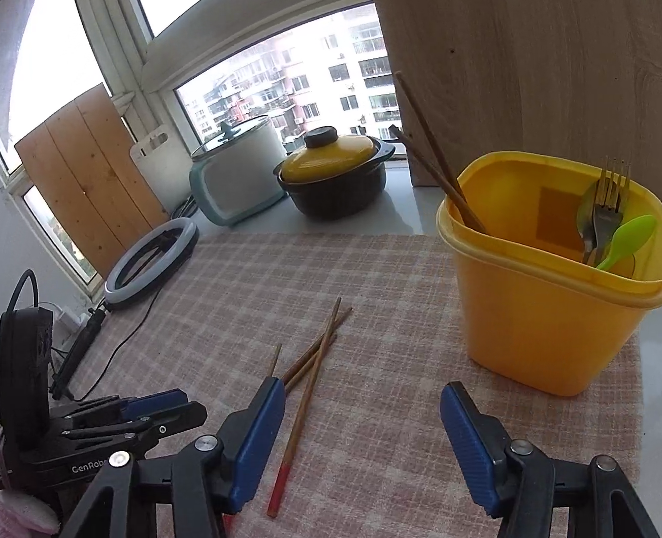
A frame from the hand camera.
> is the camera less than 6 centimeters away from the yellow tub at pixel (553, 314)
nope
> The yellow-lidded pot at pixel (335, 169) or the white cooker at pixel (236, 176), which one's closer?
the yellow-lidded pot
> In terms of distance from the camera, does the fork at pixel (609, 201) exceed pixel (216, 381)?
nope
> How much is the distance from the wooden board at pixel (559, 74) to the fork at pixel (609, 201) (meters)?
roughly 0.246 meters
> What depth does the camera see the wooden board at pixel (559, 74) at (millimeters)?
roughly 256 millimeters
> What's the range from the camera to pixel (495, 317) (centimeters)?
roughly 16.8 centimeters
